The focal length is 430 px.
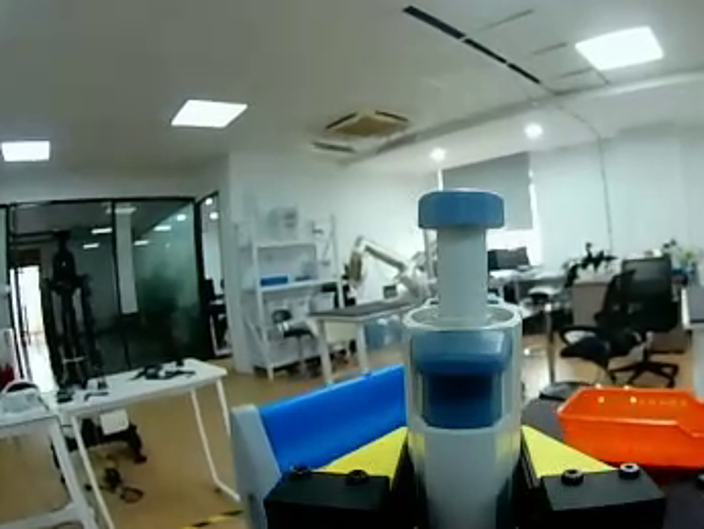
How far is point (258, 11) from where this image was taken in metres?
2.258

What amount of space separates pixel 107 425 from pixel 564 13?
4154mm

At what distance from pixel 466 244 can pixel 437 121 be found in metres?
4.882

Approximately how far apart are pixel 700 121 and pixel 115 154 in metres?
6.962

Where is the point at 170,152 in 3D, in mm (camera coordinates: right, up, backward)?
(-2253, 1311, -4803)

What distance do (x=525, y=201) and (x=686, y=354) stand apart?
321.7cm

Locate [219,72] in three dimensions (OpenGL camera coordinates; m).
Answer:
(-1.093, 1.438, -3.012)

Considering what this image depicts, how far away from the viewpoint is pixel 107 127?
3.673 m

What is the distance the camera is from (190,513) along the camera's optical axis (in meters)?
1.864

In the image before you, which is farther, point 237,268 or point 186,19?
point 237,268

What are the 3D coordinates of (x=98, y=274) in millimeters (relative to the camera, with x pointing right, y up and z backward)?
(-3399, -117, -5035)

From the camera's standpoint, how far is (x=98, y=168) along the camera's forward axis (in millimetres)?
4872

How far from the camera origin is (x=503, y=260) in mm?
5863

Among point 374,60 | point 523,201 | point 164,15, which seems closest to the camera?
point 164,15

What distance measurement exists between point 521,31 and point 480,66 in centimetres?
62.3

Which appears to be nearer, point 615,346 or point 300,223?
point 615,346

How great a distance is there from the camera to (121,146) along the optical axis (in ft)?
13.991

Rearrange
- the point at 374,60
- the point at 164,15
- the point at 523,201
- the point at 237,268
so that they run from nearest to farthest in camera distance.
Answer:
the point at 164,15, the point at 374,60, the point at 237,268, the point at 523,201

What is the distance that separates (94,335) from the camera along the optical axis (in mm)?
2718

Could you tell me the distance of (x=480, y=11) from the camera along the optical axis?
2310 mm

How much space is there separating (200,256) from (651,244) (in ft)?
19.892

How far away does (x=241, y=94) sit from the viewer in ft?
11.434

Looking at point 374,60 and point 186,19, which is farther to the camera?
point 374,60
